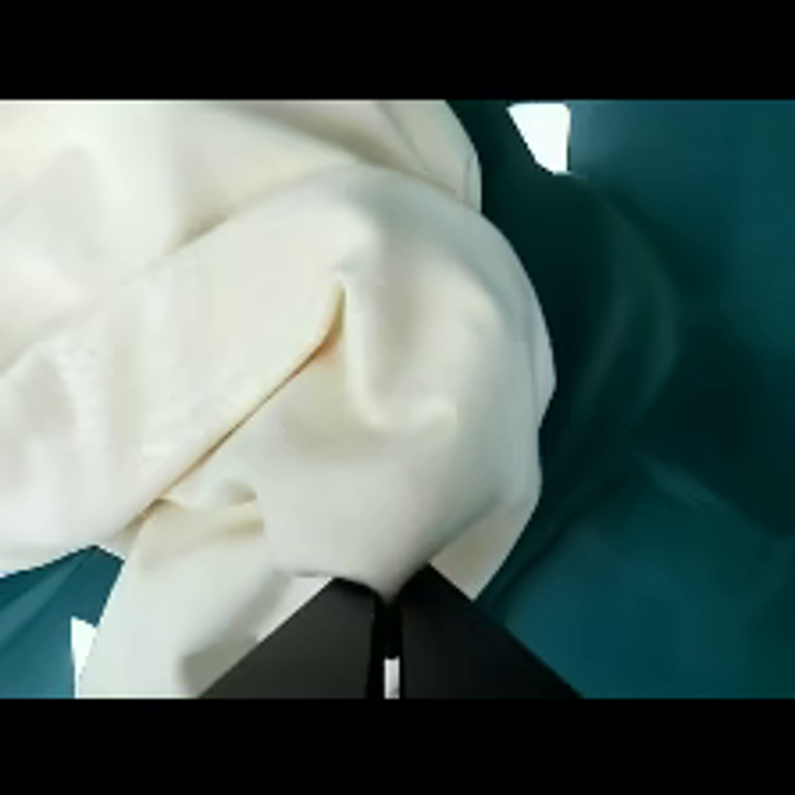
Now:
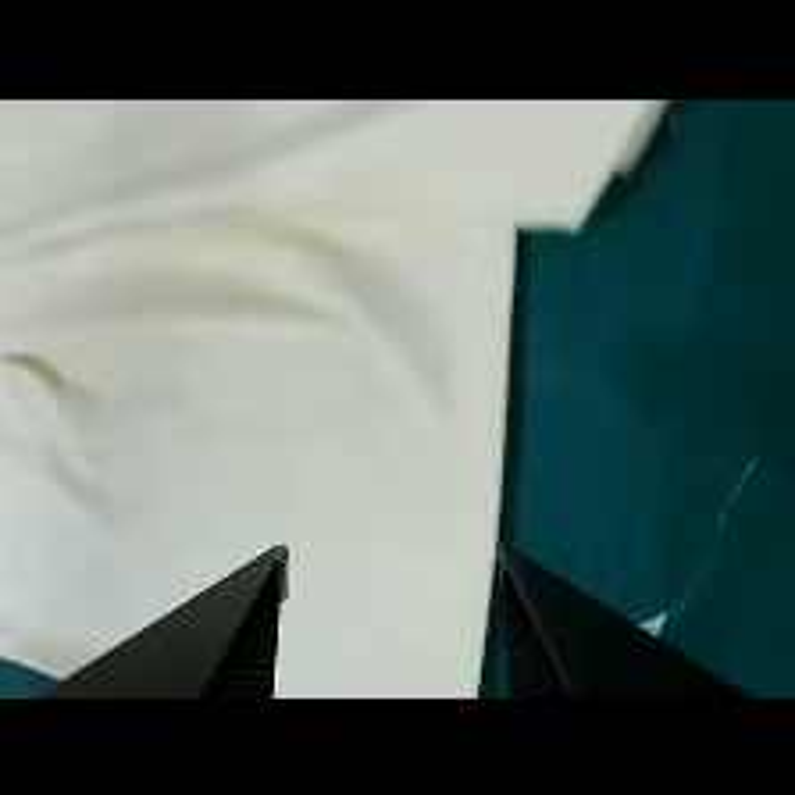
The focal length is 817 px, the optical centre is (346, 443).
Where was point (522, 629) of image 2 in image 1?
on the gripper
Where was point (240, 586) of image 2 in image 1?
on the gripper
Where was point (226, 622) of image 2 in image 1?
on the gripper
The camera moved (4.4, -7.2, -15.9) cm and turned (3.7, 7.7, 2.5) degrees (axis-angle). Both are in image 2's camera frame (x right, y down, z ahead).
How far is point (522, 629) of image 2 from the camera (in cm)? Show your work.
Same point in image 1: it moves with the camera, so can't triangulate
Depth by eye ≈ 16.1 cm
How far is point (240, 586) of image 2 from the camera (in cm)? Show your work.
Same point in image 1: it moves with the camera, so can't triangulate
Depth by eye ≈ 14.3 cm
